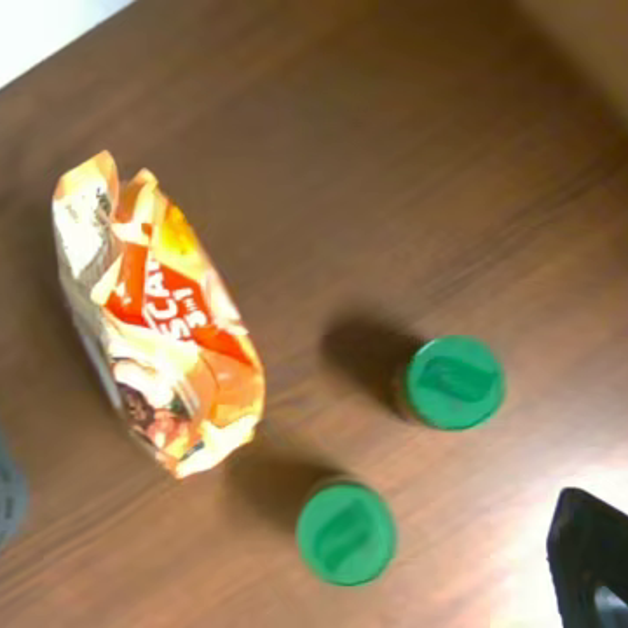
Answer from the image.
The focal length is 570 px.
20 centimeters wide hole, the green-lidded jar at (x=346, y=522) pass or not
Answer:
Yes
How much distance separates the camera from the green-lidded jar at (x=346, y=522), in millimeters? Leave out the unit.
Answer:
375
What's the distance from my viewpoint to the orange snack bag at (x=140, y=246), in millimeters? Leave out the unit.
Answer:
357
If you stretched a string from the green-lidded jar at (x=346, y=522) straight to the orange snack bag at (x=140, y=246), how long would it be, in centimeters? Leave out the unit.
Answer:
22.5
